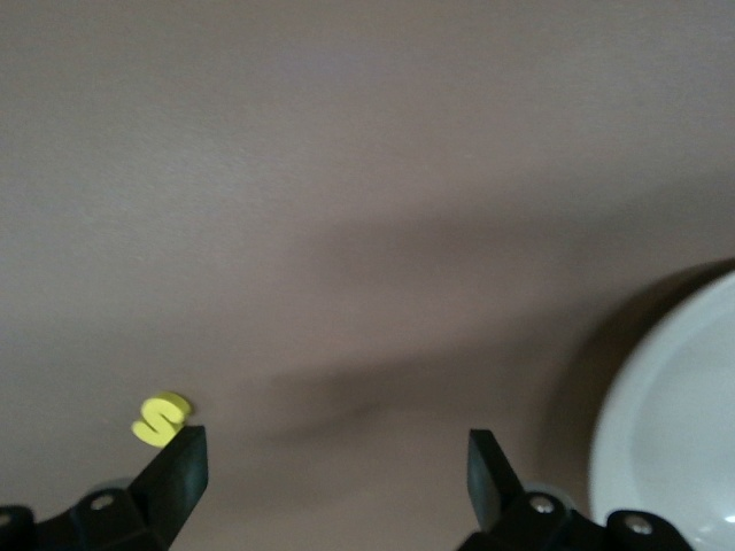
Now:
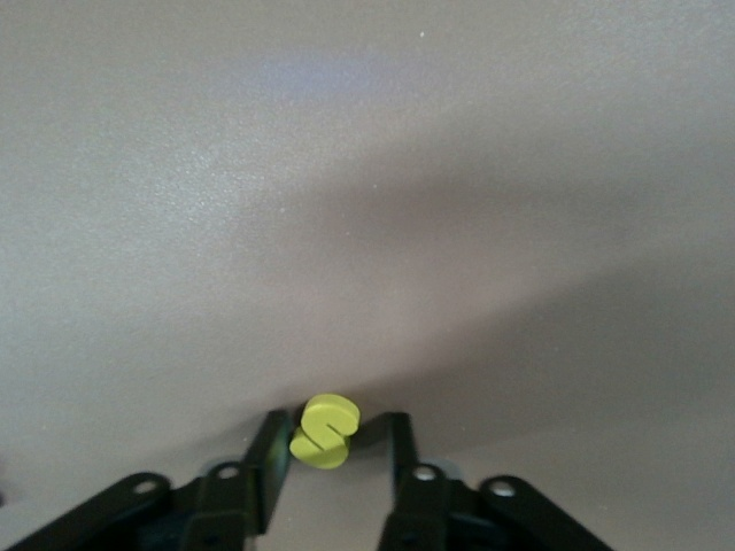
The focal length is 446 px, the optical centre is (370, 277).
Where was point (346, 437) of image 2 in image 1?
[173, 424]
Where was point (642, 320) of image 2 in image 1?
[393, 358]
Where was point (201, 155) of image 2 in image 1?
[85, 215]
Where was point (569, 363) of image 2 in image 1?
[341, 384]
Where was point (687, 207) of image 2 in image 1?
[422, 282]
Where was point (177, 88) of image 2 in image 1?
[71, 168]
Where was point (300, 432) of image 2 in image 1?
[141, 418]
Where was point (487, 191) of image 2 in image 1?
[284, 258]
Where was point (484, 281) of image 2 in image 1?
[280, 321]
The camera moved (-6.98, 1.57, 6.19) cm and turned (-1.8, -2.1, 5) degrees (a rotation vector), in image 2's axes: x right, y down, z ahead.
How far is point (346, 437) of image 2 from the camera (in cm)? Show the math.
Same point in image 1: (173, 424)
Lens distortion: small
Without the rotation = (173, 424) rotated by (1.8, 2.1, -5) degrees = (207, 422)
Disparity in x = 207 − 346 = -139 px
Pixels from centre = 207 − 370 = -163 px
Depth = (focal length × move right − pixels from centre × move ahead) ÷ disparity = (446 × (-6.98) − (-163) × 6.19) ÷ (-139) = (-3113.08 − (-1008.97)) ÷ (-139) = -2104.11 ÷ (-139) = 15.1 cm
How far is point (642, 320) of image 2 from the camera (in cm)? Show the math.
Same point in image 1: (393, 358)
Lens distortion: small
Without the rotation = (393, 358) rotated by (1.8, 2.1, -5) degrees = (416, 341)
Disparity in x = 416 − 642 = -226 px
Pixels from centre = 416 − 370 = 46 px
Depth = (focal length × move right − pixels from centre × move ahead) ÷ disparity = (446 × (-6.98) − 46 × 6.19) ÷ (-226) = (-3113.08 − 284.74) ÷ (-226) = -3397.82 ÷ (-226) = 15.0 cm
